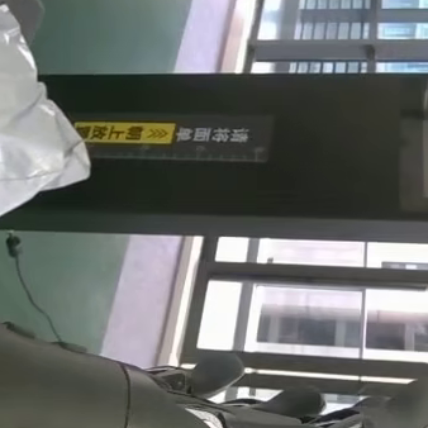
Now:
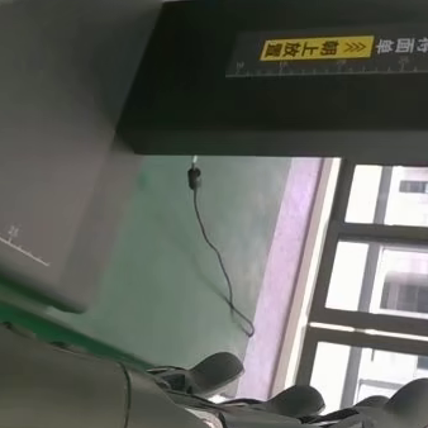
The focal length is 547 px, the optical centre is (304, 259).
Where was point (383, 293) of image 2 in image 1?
[259, 328]
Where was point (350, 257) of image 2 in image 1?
[221, 296]
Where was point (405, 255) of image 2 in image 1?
[281, 289]
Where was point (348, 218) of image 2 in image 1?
[219, 257]
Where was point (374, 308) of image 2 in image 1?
[250, 345]
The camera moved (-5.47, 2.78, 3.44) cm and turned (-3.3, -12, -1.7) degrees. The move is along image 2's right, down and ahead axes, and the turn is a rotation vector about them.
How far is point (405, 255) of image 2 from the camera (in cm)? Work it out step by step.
In image 1: (281, 289)
Lens distortion: small
Corrected for the turn = (281, 289) rotated by (3.3, 12, 1.7) degrees = (396, 259)
Disparity in x = 396 - 405 = -9 px, too small to triangulate
Depth by eye ≈ 232.8 cm
